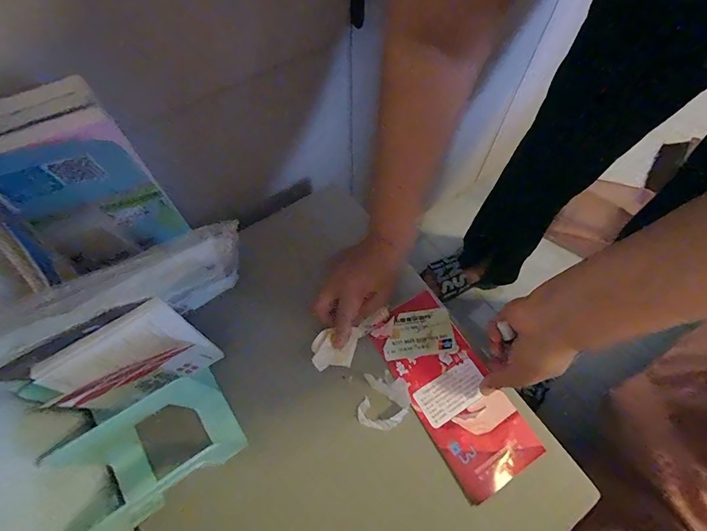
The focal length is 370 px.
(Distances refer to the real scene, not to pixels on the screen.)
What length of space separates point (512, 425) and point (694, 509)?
0.162 meters

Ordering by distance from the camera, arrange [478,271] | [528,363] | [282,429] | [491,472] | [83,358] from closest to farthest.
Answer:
[83,358] < [528,363] < [491,472] < [282,429] < [478,271]

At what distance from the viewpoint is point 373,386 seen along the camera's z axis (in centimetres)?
40.4

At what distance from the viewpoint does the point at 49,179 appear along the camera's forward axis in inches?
9.54

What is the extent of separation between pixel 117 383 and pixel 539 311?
1.232 feet

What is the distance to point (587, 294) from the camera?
30.6 centimetres

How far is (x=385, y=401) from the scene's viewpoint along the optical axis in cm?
40.0

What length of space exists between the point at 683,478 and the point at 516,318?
23.0 centimetres

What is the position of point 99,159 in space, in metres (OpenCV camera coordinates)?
(-0.174, -0.073, 0.256)

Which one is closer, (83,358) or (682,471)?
(83,358)

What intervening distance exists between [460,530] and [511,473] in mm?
75

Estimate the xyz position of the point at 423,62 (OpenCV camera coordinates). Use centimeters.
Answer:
(7.6, -21.7, 38.9)

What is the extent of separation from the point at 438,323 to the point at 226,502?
11.39 inches

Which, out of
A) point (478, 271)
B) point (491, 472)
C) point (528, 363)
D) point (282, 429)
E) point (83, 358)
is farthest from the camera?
point (478, 271)

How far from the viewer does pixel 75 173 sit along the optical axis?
251 mm

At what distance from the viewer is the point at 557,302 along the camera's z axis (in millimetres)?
320

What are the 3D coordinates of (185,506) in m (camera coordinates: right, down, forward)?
(-0.160, 0.231, 0.356)

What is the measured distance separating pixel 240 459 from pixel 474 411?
9.91 inches

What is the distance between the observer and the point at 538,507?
1.204 feet

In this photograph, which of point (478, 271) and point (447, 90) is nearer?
point (447, 90)

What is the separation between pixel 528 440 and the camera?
1.254 feet

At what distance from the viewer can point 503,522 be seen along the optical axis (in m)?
0.363
